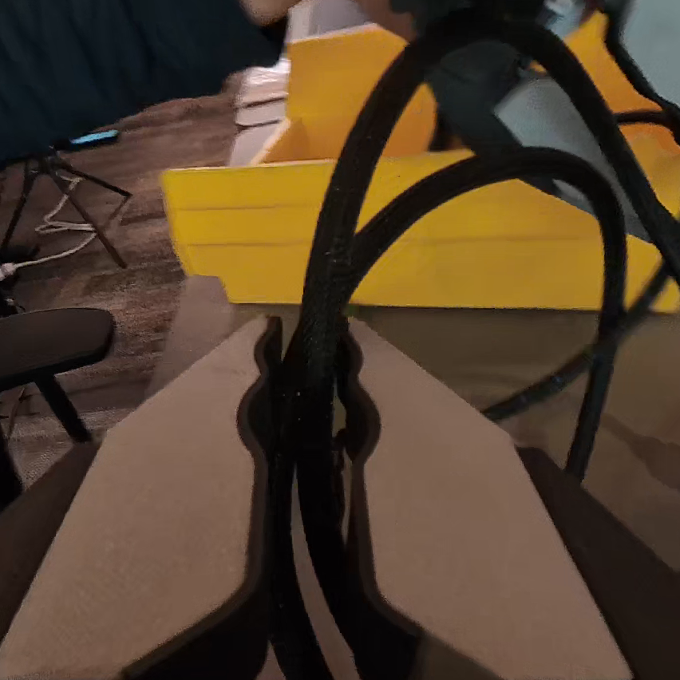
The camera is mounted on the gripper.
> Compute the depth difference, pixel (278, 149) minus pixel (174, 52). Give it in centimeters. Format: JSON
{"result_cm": 21.8}
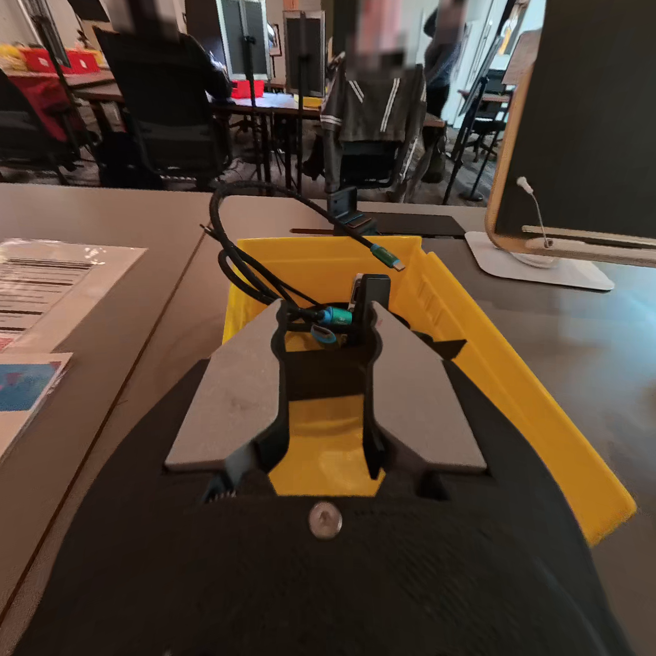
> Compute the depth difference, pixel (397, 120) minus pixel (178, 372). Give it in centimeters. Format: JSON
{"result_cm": 129.9}
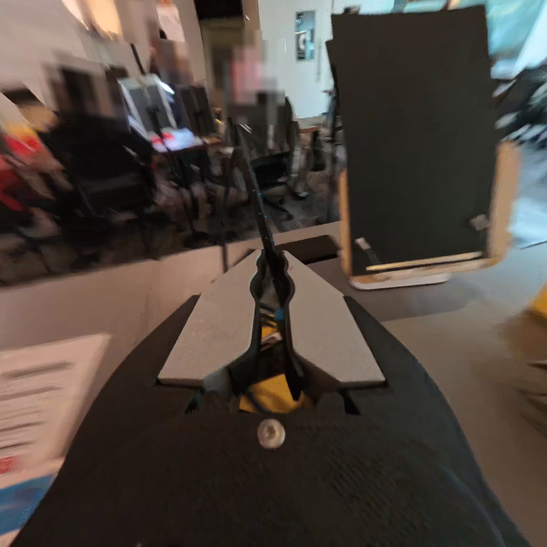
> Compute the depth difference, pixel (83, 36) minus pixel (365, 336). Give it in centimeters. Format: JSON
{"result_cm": 429.1}
